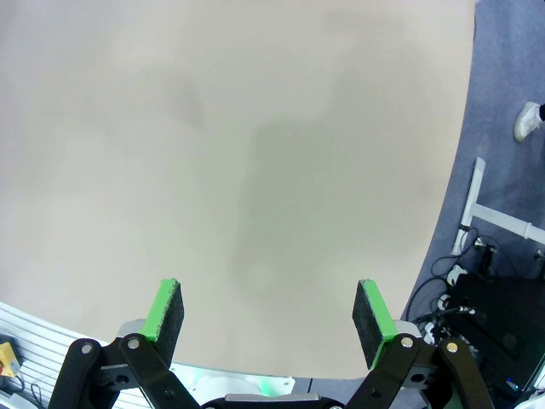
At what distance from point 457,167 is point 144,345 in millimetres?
1561

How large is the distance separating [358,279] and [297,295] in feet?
0.244

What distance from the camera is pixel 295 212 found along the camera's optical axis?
0.320 m

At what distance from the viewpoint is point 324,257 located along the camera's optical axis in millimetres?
336

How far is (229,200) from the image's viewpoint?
30.9 centimetres

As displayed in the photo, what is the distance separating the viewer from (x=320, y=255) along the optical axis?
1.099 feet

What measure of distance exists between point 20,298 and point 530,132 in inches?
83.66

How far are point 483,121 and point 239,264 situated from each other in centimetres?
154.5

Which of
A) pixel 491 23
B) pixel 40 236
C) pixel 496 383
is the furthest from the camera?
pixel 496 383

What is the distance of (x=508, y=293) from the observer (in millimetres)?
1137

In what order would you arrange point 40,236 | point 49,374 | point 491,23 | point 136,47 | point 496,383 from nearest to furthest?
point 136,47, point 40,236, point 49,374, point 491,23, point 496,383

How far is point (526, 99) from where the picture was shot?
1.281m

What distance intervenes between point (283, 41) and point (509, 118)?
1681 millimetres

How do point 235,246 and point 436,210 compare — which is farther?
point 436,210

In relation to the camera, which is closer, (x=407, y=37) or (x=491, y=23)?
(x=407, y=37)

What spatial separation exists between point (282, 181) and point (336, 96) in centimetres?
10.6

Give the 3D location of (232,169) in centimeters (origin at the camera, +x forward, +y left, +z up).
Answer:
(30.3, 4.1, 4.0)

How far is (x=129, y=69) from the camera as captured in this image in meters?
0.265

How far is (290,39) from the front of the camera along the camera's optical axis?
28.0 cm

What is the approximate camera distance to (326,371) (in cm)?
37.6

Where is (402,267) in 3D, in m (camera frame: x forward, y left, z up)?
(0.354, -0.159, -0.070)

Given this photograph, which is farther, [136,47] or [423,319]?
[423,319]

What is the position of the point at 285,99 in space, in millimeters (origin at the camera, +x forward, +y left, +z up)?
(294, -12, 111)
